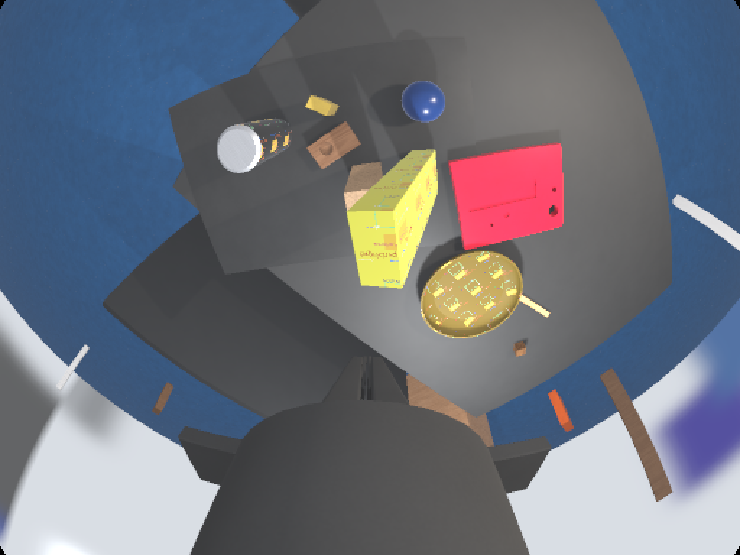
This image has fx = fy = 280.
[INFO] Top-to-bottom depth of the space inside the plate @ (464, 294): 2.4 cm
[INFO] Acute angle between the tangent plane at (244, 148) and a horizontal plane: 0°
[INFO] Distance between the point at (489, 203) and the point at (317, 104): 28.9 cm
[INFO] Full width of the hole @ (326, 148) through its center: 1.9 cm
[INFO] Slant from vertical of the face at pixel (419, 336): 90°
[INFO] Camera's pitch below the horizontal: 56°
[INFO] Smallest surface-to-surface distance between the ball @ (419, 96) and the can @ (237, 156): 15.5 cm
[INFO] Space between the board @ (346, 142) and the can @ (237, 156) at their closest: 2.6 cm
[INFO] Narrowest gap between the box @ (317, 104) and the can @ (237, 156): 4.7 cm
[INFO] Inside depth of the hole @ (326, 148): 0.6 cm
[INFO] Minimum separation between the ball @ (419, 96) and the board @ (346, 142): 7.5 cm
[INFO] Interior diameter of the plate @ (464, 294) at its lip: 19.2 cm
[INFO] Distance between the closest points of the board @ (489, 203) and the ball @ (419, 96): 6.9 cm
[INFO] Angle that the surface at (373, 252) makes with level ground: 18°
